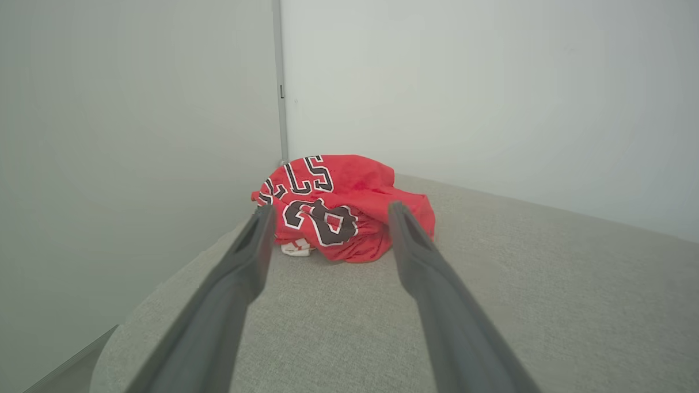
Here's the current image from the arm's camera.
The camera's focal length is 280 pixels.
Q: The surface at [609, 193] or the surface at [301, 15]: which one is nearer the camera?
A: the surface at [609, 193]
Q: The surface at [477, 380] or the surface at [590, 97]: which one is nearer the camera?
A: the surface at [477, 380]
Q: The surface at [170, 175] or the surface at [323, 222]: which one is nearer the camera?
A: the surface at [323, 222]
